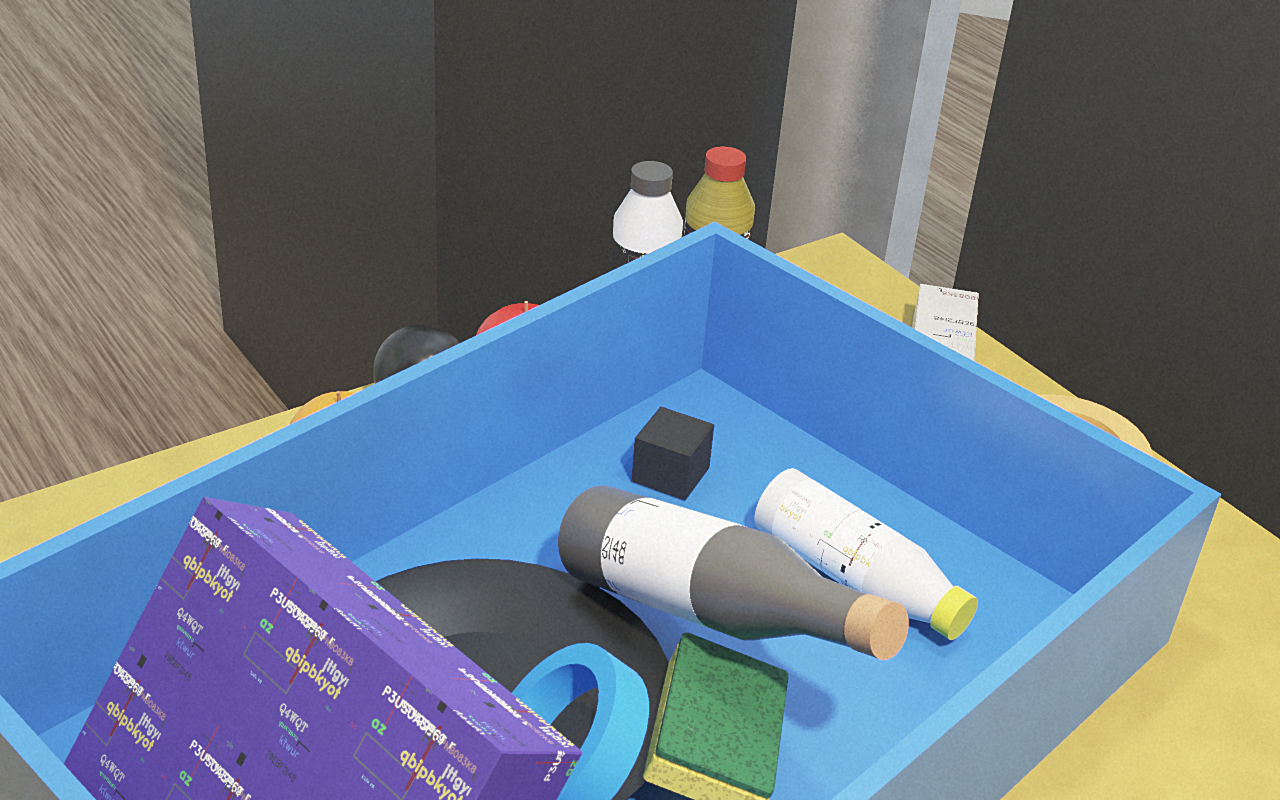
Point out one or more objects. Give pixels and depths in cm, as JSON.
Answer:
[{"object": "sponge", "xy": [717, 724], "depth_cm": 87.9}]

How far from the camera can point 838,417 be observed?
1138 mm

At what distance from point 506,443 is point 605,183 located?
1017mm

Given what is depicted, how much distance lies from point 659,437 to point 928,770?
352mm

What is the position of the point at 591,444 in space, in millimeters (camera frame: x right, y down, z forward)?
(-34, 31, 1140)

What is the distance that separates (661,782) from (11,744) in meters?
0.322

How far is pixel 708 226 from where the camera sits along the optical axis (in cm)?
116.0

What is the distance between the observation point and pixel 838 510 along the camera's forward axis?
3.370ft

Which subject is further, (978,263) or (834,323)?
(978,263)

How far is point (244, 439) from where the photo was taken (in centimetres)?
112.4

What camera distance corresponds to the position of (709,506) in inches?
43.08

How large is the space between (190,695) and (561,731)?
0.730 feet

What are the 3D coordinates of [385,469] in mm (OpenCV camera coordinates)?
(-157, 43, 1010)

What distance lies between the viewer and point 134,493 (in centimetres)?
107.2

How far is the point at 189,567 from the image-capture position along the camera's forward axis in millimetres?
804

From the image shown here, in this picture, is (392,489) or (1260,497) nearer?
(392,489)

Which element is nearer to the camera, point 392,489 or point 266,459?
point 266,459

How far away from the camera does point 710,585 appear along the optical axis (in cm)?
88.2
